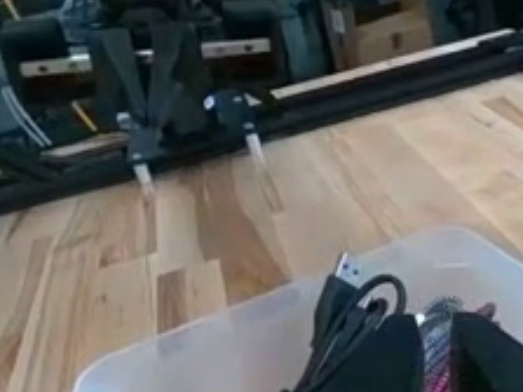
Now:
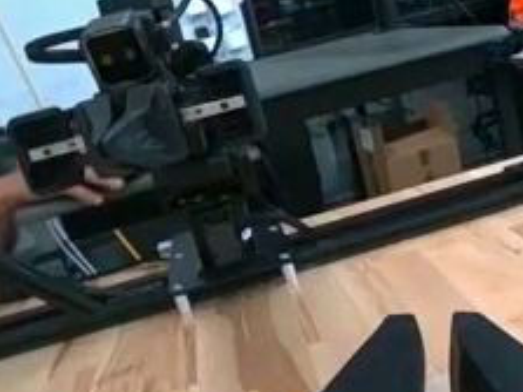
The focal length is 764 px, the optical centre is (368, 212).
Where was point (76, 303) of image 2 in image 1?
[31, 173]
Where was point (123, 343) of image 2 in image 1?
[80, 213]
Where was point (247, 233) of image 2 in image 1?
[210, 102]
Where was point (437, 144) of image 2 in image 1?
[410, 28]
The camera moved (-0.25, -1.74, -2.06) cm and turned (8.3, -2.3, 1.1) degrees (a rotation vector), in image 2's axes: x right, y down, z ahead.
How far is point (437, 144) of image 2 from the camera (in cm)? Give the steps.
Same point in image 1: (410, 28)
Lens distortion: small
Corrected for the turn = (410, 28) rotated by (-8.3, 2.3, -1.1) degrees = (437, 141)
Disparity in y = 141 - 144 = -3 px, too small to triangulate
Depth ≈ 355.5 cm
